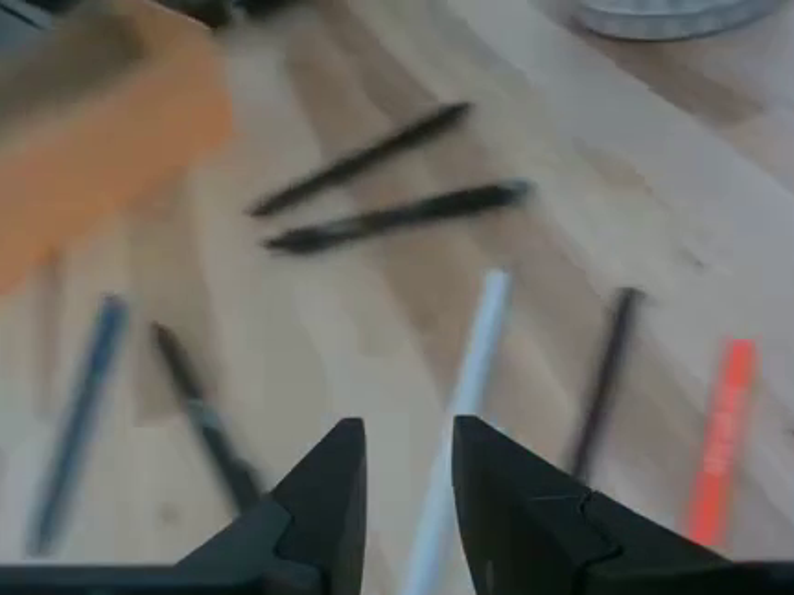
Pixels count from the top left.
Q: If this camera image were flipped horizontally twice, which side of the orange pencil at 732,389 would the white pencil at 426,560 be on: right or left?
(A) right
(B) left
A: B
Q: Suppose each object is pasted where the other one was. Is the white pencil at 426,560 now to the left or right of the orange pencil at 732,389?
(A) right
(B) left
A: A
